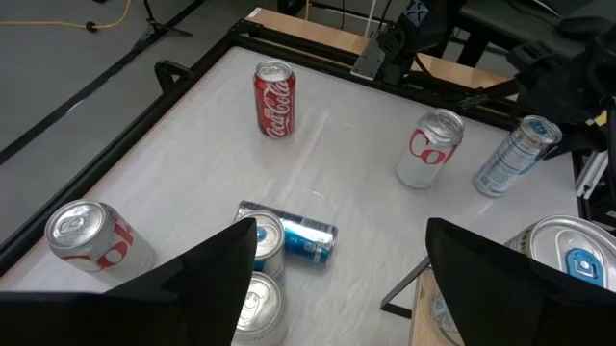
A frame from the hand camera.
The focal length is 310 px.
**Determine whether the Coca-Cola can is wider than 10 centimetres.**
No

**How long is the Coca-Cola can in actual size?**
Approx. 12.7 centimetres

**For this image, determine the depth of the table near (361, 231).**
Approx. 45.6 centimetres

